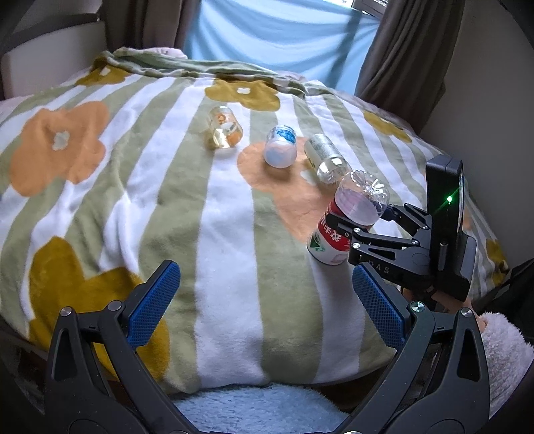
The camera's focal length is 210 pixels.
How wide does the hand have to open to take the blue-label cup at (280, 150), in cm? around 5.7 centimetres
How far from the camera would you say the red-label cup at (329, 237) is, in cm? around 23.7 centimetres
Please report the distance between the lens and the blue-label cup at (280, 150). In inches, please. around 13.9 inches
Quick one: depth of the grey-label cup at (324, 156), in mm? around 357 millimetres
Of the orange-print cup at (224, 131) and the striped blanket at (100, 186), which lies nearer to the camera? the striped blanket
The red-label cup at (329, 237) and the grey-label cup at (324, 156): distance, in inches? around 7.0 inches
